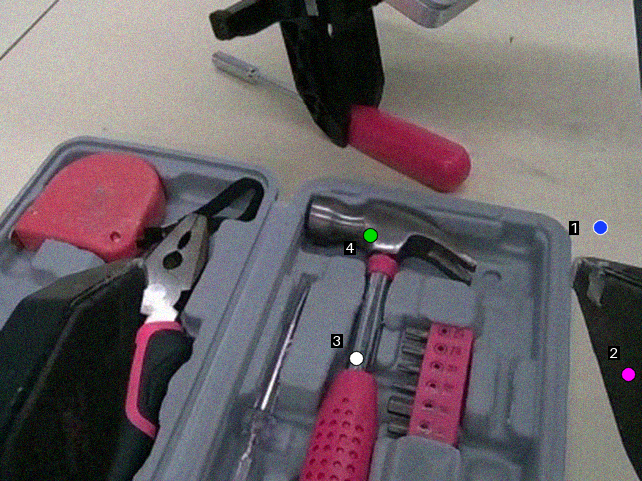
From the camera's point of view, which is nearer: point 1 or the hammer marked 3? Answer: hammer marked 3
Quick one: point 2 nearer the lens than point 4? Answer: yes
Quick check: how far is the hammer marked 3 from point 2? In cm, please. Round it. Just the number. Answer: 15
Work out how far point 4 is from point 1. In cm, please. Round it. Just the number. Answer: 10
